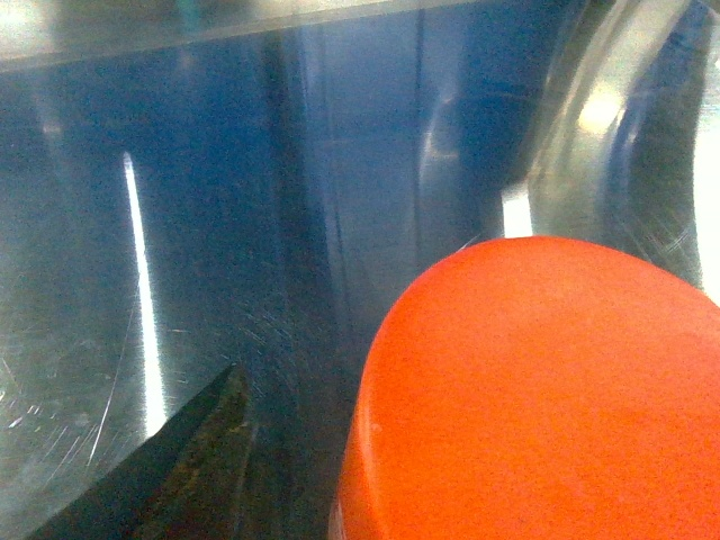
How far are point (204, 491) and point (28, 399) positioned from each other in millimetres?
77

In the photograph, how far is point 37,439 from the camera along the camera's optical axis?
109 mm

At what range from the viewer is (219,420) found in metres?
0.077

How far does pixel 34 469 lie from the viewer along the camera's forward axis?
0.342 ft

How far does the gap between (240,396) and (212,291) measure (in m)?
0.065

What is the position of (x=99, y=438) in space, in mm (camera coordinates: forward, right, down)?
(110, -65, 39)

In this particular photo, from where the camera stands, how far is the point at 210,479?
7.2 centimetres

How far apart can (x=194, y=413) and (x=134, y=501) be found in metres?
0.018

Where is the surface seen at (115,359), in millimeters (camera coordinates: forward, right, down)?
(126, -70, 22)

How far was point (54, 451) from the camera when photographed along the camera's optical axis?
10.8 cm

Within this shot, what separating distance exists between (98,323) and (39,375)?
0.019 metres

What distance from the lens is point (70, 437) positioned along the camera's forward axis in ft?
0.362

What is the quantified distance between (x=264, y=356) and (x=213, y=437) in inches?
2.16

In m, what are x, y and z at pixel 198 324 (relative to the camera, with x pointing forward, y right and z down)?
(0.135, -0.050, 0.013)

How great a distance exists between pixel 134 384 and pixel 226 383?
0.052 metres

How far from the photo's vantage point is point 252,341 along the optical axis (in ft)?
0.433

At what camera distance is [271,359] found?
0.128m

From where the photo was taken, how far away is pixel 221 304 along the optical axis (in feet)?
0.460
